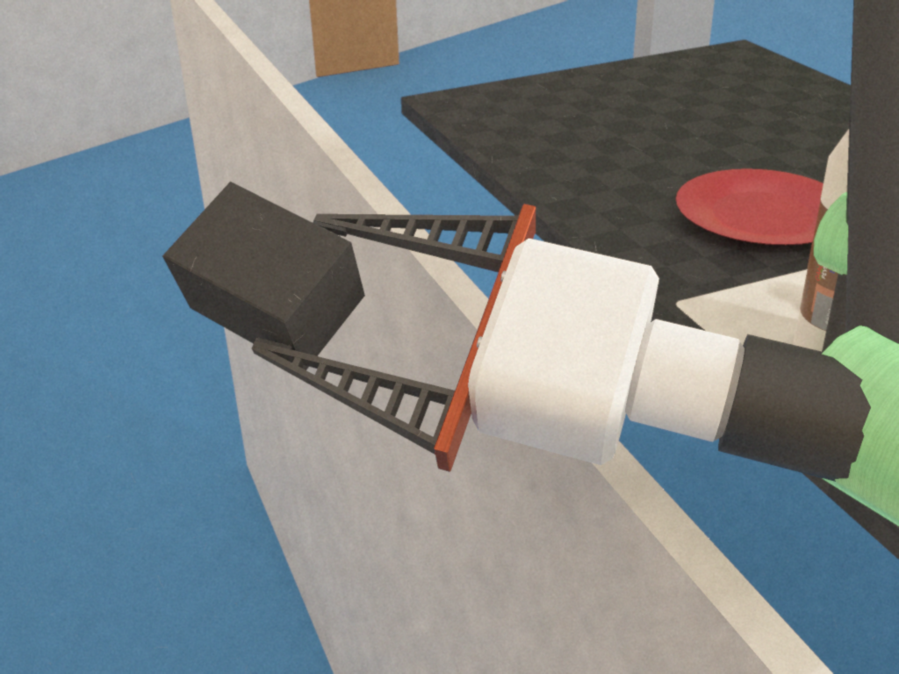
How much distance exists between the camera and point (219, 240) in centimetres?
45.8

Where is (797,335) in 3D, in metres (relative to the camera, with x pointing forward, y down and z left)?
(0.948, -0.001, -0.320)

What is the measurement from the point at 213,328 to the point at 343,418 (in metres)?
1.274

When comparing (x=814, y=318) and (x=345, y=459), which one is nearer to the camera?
(x=814, y=318)

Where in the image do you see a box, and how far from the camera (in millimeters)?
(266,272), 448 millimeters

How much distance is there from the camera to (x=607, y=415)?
15.79 inches

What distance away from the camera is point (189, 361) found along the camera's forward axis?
6.807ft

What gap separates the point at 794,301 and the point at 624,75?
2.280 feet

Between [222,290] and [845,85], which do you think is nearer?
[222,290]

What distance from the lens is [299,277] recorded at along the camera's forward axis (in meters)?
0.445

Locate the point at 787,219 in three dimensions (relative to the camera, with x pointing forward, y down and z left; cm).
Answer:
(117.5, -13.4, -38.6)

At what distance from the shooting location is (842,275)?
0.806m

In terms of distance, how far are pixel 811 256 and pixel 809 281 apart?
0.073ft

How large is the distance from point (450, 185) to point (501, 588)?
2180mm

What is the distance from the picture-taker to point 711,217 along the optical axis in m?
1.177

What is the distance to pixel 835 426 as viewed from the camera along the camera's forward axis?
395 mm

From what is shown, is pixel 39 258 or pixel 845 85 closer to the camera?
pixel 845 85

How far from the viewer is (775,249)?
1125 mm
